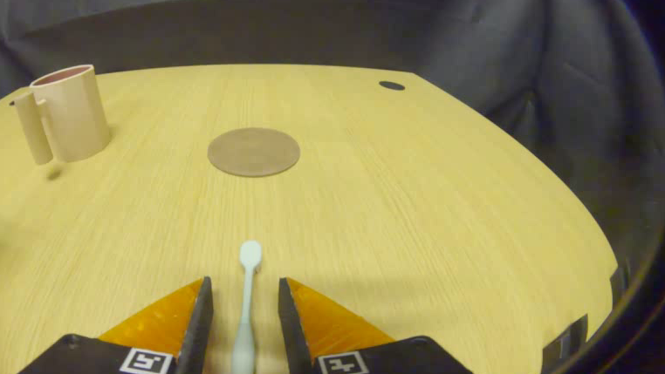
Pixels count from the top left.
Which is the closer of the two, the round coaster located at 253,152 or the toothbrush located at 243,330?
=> The toothbrush.
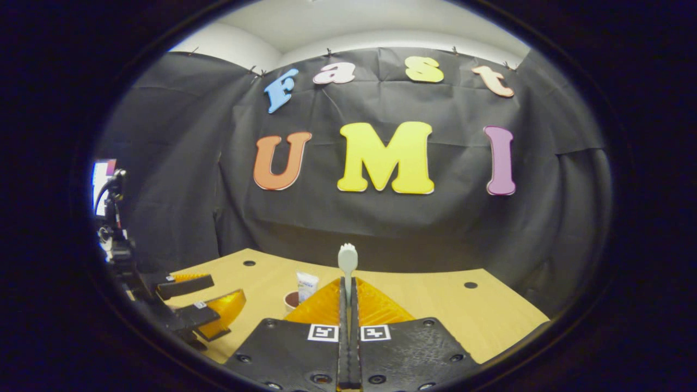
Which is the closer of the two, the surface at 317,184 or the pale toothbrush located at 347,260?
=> The pale toothbrush located at 347,260.
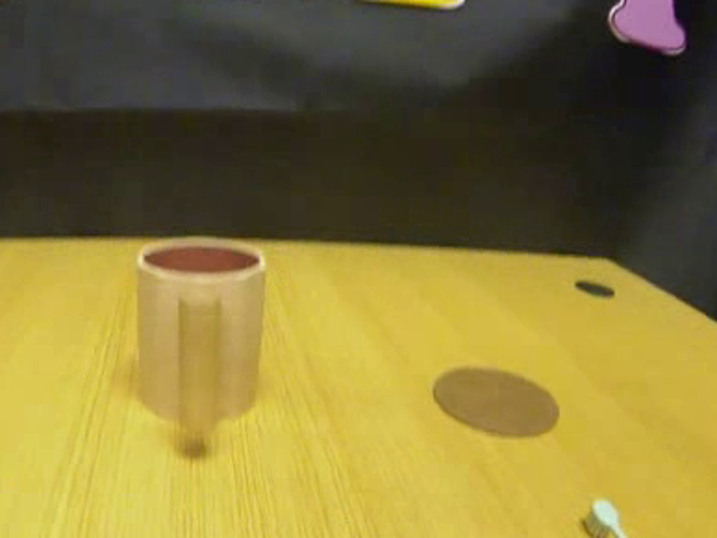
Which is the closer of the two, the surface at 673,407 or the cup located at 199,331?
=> The cup located at 199,331.
